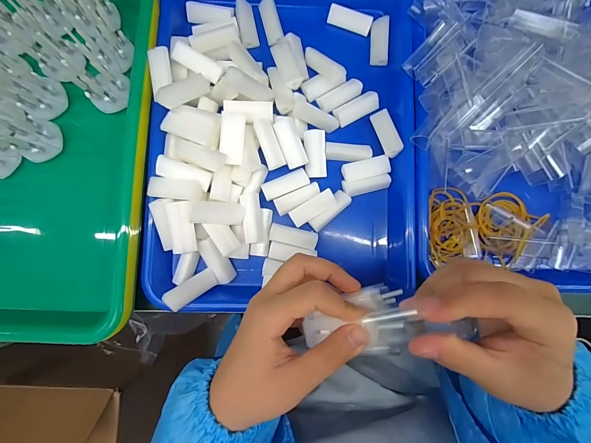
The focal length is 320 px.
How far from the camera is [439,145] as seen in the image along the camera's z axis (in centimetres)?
31.2

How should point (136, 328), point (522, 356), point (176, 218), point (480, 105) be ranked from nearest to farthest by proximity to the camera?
point (522, 356) < point (176, 218) < point (480, 105) < point (136, 328)

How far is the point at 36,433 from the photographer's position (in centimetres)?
49.0

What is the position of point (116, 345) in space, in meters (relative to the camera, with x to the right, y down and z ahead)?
(-0.345, 0.238, 0.623)

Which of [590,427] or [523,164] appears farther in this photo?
[523,164]

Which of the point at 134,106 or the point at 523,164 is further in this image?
the point at 523,164

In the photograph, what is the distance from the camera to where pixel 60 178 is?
0.322 metres

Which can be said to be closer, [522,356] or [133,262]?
[522,356]

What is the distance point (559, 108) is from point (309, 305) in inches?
11.70

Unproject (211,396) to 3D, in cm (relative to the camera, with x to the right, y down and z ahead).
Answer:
(-5.9, 12.2, 22.5)

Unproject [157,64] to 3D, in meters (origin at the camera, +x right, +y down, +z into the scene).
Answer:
(-0.126, -0.143, 0.287)

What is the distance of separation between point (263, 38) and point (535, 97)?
0.895ft

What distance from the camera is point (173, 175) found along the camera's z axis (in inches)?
10.89

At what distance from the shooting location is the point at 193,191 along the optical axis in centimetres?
27.5

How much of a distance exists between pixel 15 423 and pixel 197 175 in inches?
20.52

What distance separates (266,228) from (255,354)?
4.79 inches

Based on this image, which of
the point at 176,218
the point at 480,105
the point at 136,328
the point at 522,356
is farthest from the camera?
the point at 136,328

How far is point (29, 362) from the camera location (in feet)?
1.982

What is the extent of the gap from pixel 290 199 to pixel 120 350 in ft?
1.747

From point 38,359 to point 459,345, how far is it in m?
0.740

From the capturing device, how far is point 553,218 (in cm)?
32.4

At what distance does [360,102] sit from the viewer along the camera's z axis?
1.055 ft

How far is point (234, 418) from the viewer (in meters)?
0.211
